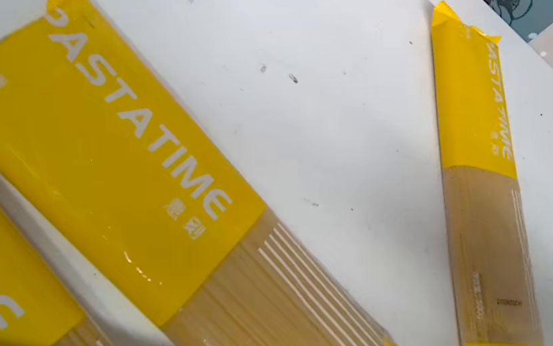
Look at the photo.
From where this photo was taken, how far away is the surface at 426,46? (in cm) 41.7 centimetres
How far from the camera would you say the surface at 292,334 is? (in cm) 24.0 centimetres
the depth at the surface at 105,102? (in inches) 9.3 inches
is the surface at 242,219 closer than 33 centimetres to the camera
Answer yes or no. yes
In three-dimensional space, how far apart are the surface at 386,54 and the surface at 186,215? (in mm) 237 millimetres
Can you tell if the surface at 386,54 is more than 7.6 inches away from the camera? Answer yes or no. yes
